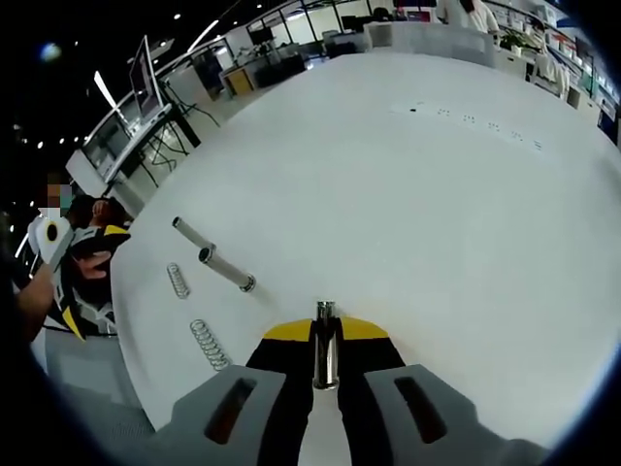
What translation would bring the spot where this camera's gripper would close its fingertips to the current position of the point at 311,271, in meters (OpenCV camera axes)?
(-0.009, -0.028, 0.039)

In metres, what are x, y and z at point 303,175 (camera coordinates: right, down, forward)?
(-0.018, -0.065, 0.238)

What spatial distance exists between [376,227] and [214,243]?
0.586 feet

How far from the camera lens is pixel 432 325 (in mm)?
112

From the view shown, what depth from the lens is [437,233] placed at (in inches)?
5.84

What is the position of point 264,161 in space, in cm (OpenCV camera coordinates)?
(-8.0, -10.1, 28.6)

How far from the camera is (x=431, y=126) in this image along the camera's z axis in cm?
23.0

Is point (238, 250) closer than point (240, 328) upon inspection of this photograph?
No

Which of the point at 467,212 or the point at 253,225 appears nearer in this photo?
the point at 467,212

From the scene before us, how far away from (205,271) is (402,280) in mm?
196

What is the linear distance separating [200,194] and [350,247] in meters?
0.269

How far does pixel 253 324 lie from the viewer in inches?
5.92

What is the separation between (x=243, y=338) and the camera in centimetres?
14.6

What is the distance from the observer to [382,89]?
34.3cm

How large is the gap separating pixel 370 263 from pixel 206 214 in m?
0.230

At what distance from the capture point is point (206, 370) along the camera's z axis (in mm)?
134

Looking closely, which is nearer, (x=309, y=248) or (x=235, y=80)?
(x=309, y=248)

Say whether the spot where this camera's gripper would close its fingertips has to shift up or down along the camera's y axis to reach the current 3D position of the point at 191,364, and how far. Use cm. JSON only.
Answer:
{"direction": "down", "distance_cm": 7.0}

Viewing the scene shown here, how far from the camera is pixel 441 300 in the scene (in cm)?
12.0

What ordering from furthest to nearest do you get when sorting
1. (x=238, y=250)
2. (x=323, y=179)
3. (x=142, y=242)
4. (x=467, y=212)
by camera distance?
1. (x=142, y=242)
2. (x=323, y=179)
3. (x=238, y=250)
4. (x=467, y=212)

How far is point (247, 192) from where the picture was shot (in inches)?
9.98

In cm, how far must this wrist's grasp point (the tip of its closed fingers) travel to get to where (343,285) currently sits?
3.4

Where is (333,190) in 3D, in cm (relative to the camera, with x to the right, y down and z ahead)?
(1.5, -4.0, 20.9)

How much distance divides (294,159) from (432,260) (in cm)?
20.9

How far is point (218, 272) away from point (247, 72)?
16.414 feet

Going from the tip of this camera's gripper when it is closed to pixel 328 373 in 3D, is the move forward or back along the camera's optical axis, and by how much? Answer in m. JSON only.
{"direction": "back", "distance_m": 0.030}

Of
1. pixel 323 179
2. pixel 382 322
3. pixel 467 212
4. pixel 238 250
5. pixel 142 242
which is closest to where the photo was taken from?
pixel 382 322
